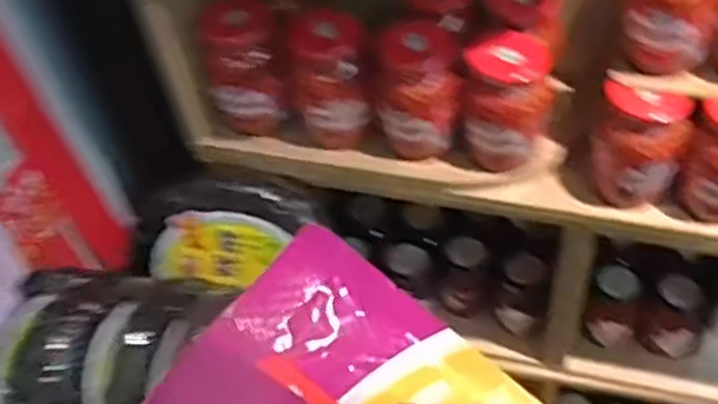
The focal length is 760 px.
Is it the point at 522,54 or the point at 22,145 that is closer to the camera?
the point at 522,54

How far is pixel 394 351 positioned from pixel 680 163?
0.43 metres

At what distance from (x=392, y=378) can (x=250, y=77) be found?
471mm

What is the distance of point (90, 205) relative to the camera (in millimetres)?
871

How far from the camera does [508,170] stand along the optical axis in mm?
724

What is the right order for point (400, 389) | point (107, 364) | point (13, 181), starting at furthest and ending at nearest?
point (13, 181) → point (107, 364) → point (400, 389)

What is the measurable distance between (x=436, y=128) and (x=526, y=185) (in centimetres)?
10.5

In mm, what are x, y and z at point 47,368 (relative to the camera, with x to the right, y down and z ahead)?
(-250, 138, 667)

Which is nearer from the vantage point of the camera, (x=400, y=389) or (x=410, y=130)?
(x=400, y=389)

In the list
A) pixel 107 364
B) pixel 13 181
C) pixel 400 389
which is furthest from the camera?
pixel 13 181

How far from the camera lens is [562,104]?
803 millimetres

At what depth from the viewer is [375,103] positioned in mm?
722

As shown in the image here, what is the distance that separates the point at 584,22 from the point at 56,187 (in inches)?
22.11

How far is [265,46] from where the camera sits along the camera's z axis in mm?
744

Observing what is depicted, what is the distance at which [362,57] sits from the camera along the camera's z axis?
0.70 m

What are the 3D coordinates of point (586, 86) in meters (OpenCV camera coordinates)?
(0.244, -0.124, 0.794)

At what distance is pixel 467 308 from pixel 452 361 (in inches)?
25.62

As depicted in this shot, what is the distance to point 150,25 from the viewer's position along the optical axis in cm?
70.0

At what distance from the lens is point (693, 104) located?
2.059ft

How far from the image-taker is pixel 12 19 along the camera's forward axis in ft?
2.41

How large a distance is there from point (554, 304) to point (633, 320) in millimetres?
120

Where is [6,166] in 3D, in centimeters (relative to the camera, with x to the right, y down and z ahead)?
(-30.7, -3.0, 74.0)
